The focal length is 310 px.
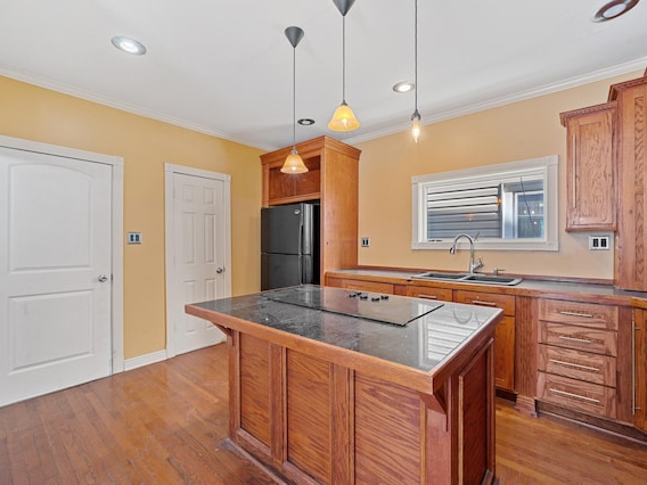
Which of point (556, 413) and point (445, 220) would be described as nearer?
point (556, 413)

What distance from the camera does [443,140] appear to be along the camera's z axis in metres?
3.31

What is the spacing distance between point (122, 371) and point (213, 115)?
2785 millimetres

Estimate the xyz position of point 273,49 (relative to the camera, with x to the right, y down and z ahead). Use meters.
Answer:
(-0.36, -1.39, 2.20)

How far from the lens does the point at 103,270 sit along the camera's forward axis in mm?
2937

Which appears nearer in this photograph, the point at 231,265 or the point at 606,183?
the point at 606,183

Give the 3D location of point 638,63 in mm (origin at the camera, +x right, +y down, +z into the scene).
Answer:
(2391, -1361, 2322)

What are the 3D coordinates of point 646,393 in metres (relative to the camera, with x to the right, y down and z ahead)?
(1.95, 0.91, 1.84)

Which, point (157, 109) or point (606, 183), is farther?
point (157, 109)

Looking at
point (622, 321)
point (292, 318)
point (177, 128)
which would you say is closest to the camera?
point (292, 318)

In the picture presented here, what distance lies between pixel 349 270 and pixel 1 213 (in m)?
3.20

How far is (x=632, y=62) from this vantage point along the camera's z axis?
2.33 m

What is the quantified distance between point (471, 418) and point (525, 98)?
9.37ft

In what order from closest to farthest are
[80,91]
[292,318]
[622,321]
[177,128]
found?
[292,318], [622,321], [80,91], [177,128]

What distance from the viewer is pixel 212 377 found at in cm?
290

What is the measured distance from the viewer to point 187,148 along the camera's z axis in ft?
11.7

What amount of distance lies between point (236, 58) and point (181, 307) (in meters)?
2.63

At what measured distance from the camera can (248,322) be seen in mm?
1436

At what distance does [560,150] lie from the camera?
2647mm

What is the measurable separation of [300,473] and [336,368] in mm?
620

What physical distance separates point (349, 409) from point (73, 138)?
324 centimetres

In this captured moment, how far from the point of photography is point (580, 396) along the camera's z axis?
208cm

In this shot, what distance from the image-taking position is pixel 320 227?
361 centimetres
